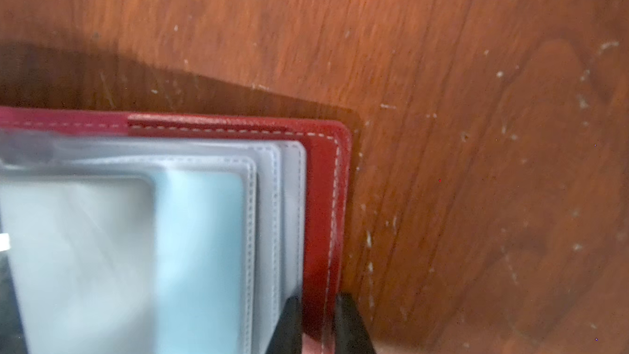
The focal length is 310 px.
**Question:** What two moves in the plane perpendicular to the gripper's axis would put the TCP in line with the card holder at pixel (325, 159) in cm? Use signs: + is right and down.
**Answer:** 0.3, -4.1

**Question:** Along the gripper's pointing direction, how far is the fingertip plane from the card holder at pixel (325, 159) in cm?
**Answer:** 1.5

